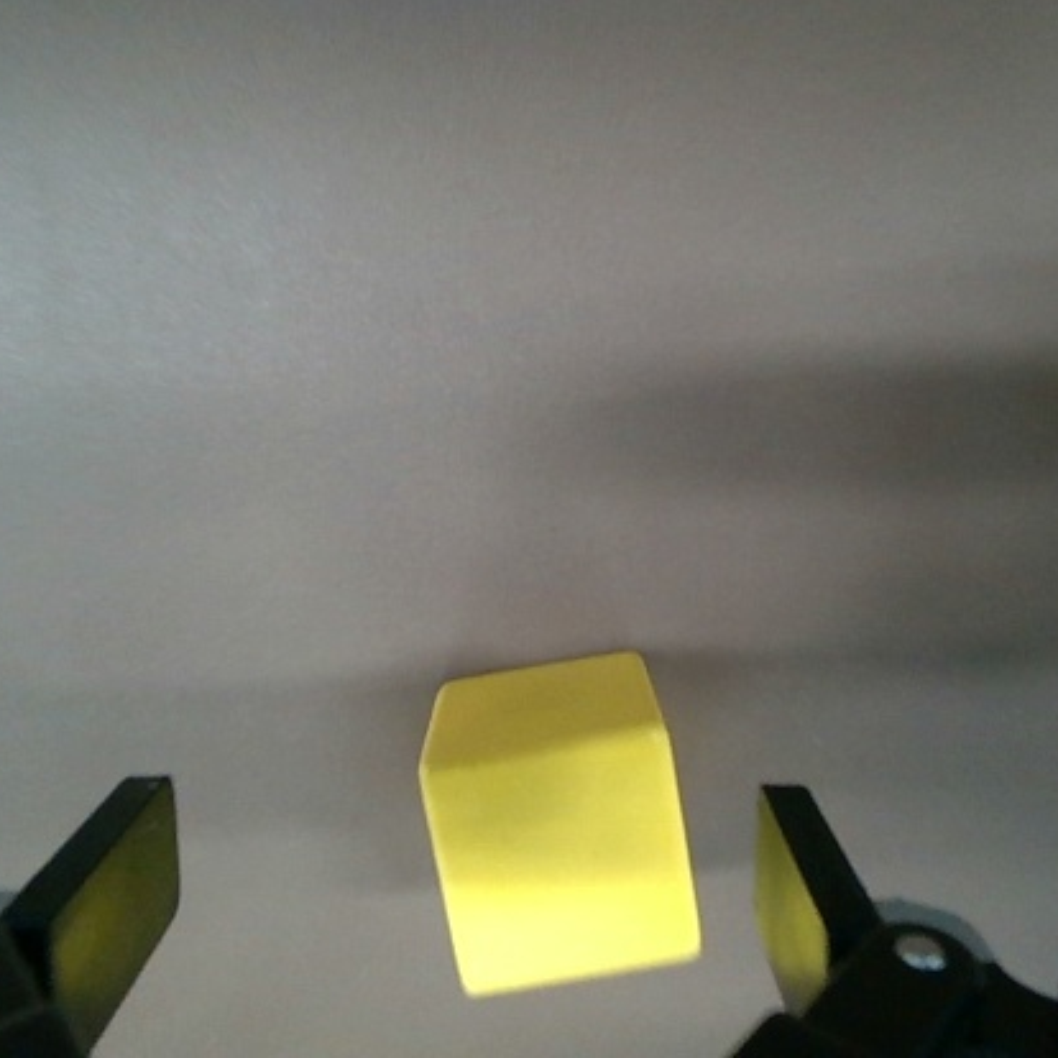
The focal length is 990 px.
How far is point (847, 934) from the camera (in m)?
0.113
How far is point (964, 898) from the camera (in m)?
0.247
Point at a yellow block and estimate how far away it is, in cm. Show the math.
Pixel: (560, 854)
Endpoints: (531, 669), (580, 979)
Size in the image = √((580 - 531)² + (979 - 669)²) = 314 px
Real size ≈ 6.5 cm
Depth = focal length · real size / size in the image = 990 · 6.5 / 314 = 20.5 cm
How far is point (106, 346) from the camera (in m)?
0.229
